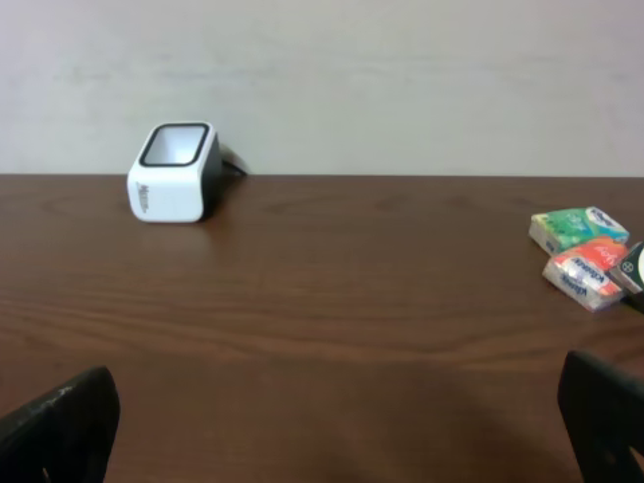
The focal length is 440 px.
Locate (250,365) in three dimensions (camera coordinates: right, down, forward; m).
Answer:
(-0.053, 0.091, 0.322)

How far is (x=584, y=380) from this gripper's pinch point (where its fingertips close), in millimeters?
53

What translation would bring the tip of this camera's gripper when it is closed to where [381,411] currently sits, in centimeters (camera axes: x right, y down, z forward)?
(3.8, 7.6, 18.7)

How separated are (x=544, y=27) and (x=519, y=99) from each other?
3.27 inches

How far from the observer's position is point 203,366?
0.32m

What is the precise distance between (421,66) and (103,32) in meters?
0.40

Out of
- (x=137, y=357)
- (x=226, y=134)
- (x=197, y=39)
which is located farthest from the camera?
(x=226, y=134)

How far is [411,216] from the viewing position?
50.4 centimetres

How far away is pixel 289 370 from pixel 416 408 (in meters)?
0.09

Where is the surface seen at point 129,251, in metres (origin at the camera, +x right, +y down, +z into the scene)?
(-0.204, 0.011, 0.464)

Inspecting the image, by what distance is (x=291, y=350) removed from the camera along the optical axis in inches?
13.06

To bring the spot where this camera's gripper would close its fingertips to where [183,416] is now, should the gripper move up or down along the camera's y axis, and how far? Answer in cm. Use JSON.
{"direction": "down", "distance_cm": 8.0}

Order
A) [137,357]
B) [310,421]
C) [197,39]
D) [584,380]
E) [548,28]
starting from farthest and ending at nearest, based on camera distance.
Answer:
1. [197,39]
2. [548,28]
3. [137,357]
4. [310,421]
5. [584,380]

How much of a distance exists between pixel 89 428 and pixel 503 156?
591 mm

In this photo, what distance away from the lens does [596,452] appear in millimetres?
83

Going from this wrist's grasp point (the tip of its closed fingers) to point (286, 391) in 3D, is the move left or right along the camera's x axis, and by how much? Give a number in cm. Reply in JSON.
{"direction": "left", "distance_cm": 2.5}

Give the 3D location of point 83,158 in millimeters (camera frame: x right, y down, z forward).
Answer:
(-351, -122, 642)

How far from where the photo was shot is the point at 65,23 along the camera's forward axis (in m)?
0.54

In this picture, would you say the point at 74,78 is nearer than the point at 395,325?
No

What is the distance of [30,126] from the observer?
624 mm

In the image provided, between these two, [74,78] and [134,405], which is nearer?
[134,405]

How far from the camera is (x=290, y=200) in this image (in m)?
0.56

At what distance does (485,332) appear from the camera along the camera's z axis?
340 millimetres

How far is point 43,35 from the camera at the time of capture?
0.56 m

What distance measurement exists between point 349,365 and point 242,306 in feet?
0.38

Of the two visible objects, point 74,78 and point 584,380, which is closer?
point 584,380

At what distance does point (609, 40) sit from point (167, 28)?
526 mm
